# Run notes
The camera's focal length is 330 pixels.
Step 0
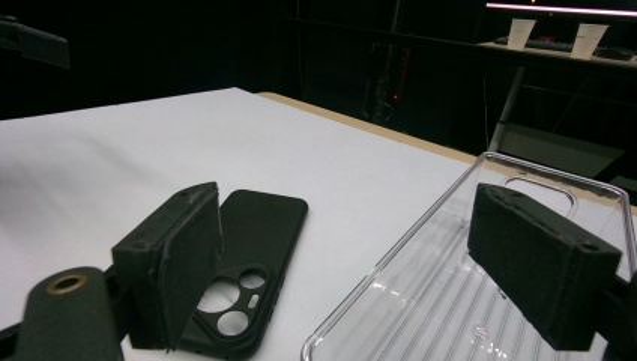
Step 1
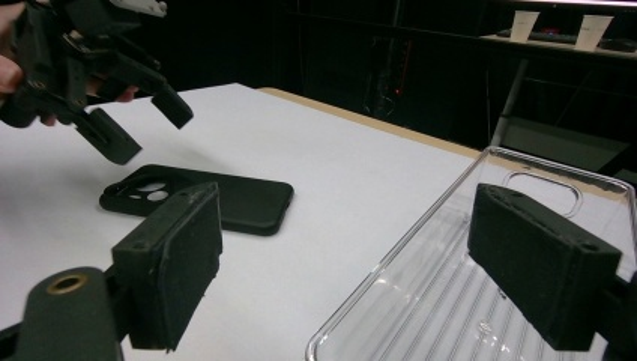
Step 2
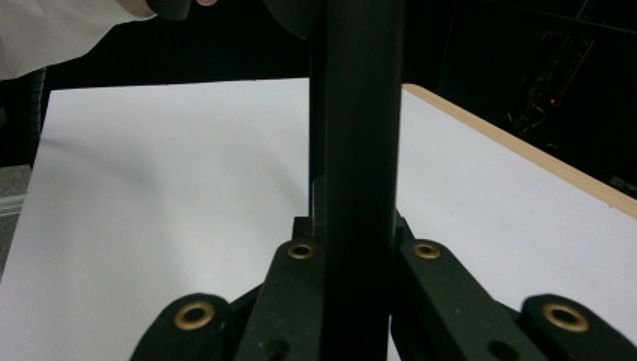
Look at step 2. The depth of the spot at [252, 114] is 40.7 cm.
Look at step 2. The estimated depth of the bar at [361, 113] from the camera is 5.7 cm.
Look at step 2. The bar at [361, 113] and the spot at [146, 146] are 32.1 cm apart.
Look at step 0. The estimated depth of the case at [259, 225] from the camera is 27.5 cm.
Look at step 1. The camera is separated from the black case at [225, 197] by 30.3 cm.
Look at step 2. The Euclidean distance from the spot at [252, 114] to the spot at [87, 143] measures 17.6 cm.
